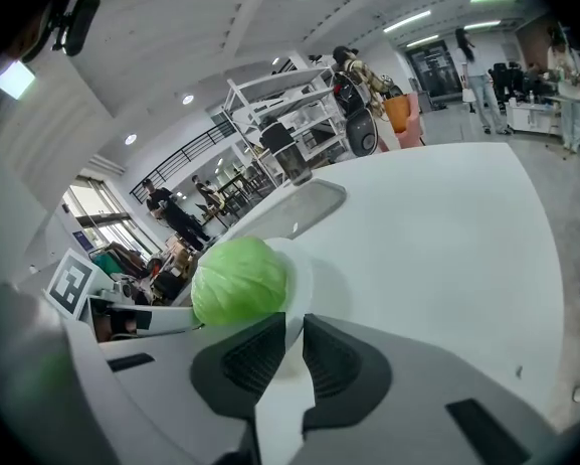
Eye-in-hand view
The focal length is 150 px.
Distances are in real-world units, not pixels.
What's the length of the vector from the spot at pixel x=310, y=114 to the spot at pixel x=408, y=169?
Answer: approx 253.9 centimeters
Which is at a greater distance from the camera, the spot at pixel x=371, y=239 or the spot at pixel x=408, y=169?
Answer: The spot at pixel x=408, y=169 sits farther back.
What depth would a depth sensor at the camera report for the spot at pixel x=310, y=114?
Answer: Close to 207.2 centimeters.
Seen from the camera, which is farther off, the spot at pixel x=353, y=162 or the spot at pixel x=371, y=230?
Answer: Looks like the spot at pixel x=353, y=162.
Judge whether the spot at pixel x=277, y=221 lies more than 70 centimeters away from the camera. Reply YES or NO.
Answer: NO.
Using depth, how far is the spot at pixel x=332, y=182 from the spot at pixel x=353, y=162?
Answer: 12.0 centimeters
